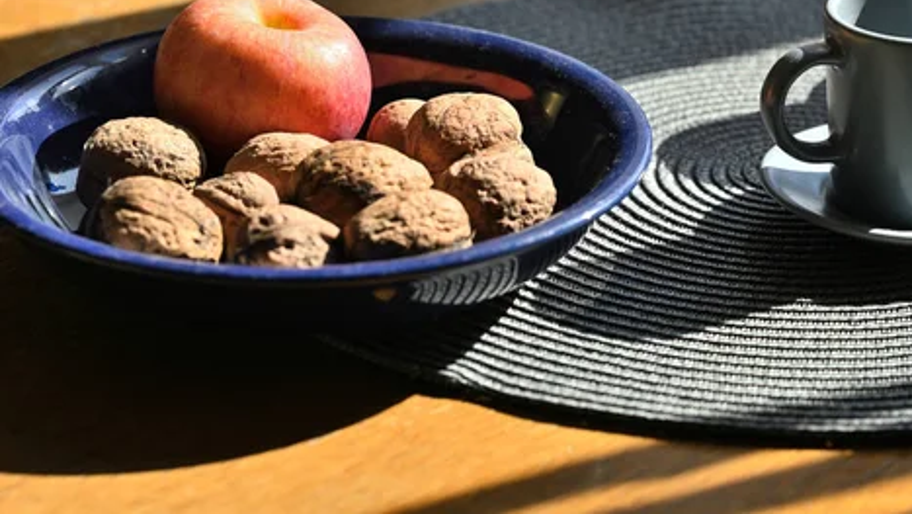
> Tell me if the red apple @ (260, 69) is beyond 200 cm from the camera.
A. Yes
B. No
B. No
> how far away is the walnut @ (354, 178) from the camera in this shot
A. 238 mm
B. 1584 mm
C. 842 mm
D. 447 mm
C. 842 mm
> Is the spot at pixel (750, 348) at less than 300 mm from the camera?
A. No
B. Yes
A. No
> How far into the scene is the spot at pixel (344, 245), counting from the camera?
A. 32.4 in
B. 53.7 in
A. 32.4 in
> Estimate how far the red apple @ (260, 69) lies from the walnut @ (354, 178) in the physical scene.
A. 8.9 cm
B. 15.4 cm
A. 8.9 cm
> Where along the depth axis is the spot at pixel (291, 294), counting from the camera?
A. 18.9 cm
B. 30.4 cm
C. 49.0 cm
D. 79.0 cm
D. 79.0 cm
